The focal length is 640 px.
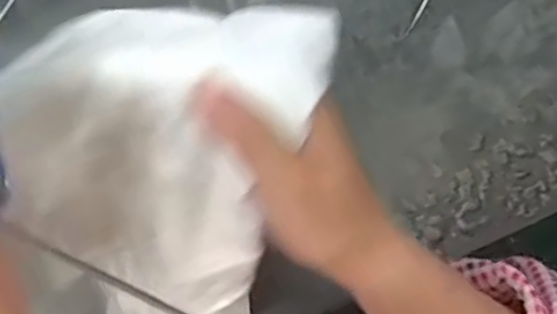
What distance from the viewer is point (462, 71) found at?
48.4cm

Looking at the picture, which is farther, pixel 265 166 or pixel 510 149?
pixel 510 149

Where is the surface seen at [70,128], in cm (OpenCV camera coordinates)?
(-9.1, -1.3, 27.1)

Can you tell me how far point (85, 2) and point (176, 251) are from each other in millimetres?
245

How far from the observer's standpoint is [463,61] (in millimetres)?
484

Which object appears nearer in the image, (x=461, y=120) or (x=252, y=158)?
(x=252, y=158)

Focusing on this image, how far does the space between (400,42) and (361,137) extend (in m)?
0.078

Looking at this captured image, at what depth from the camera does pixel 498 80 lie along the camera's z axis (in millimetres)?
484

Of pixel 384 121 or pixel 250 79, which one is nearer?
pixel 250 79

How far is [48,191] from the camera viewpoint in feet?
0.978

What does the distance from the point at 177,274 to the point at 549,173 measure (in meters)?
0.297

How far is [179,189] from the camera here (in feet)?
0.944

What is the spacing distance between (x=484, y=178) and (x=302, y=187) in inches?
10.05

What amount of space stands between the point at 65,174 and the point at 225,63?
0.327ft

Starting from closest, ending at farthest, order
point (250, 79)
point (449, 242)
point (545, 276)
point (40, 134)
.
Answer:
point (250, 79), point (40, 134), point (545, 276), point (449, 242)

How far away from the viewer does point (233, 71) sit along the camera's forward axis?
249 millimetres

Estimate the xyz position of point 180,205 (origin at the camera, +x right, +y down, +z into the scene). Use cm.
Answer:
(-4.6, 2.2, 29.2)

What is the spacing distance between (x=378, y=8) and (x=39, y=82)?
0.293 meters

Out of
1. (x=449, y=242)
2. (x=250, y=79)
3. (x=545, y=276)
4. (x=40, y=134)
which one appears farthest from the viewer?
(x=449, y=242)

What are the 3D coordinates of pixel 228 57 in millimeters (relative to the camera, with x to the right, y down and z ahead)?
(-20, -39, 250)

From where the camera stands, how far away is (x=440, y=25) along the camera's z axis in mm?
481

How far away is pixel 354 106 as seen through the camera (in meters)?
0.461

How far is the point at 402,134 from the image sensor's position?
1.549 ft
